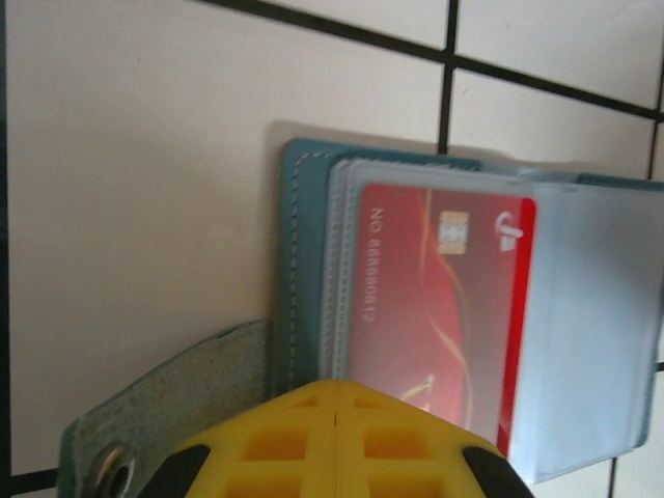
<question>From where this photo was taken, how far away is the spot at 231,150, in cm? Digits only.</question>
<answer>9.0</answer>
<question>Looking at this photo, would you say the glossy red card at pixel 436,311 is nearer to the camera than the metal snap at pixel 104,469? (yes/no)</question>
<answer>no</answer>
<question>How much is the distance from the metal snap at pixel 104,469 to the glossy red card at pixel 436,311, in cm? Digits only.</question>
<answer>8.1</answer>
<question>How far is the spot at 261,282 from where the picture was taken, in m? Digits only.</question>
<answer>0.096</answer>
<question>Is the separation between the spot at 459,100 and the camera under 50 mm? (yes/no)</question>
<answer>no</answer>
